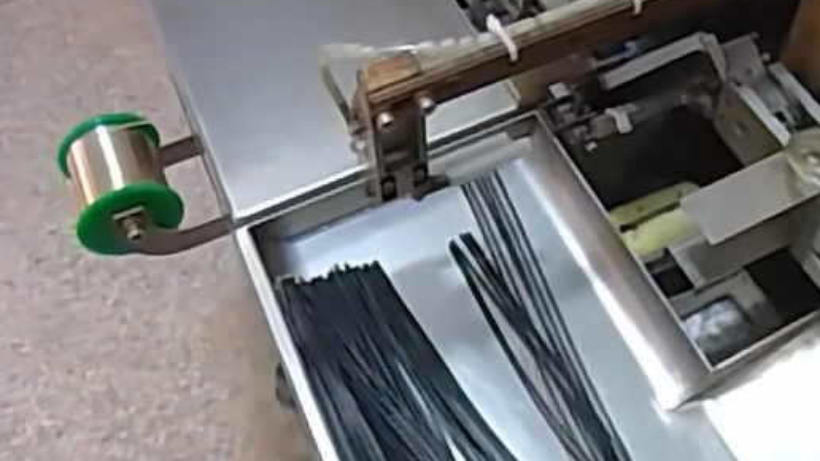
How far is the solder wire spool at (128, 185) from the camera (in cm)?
67.2
